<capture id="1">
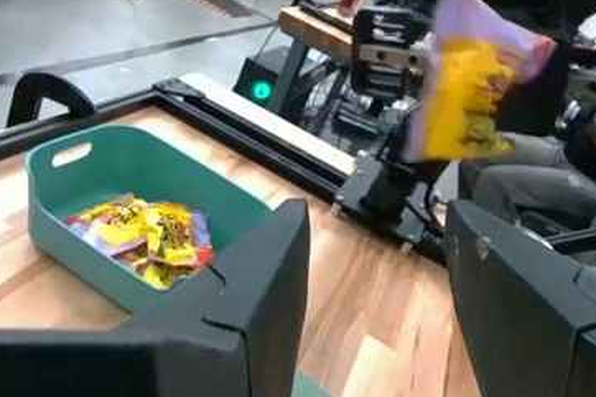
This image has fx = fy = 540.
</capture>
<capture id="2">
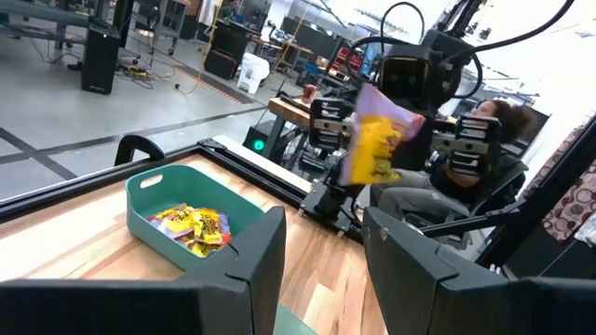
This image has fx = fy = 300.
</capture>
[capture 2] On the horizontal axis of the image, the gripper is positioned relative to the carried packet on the left.
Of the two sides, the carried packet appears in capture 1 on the right.
